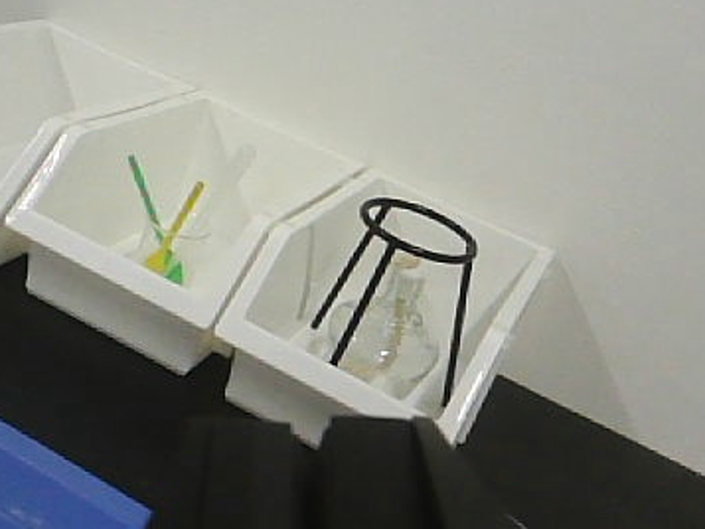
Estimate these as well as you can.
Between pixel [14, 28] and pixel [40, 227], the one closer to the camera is pixel [40, 227].
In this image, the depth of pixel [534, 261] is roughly 70.8 centimetres.
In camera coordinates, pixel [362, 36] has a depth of 73.5 centimetres.
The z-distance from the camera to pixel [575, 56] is 68.9 centimetres.
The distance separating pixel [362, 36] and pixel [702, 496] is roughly 41.6 centimetres.
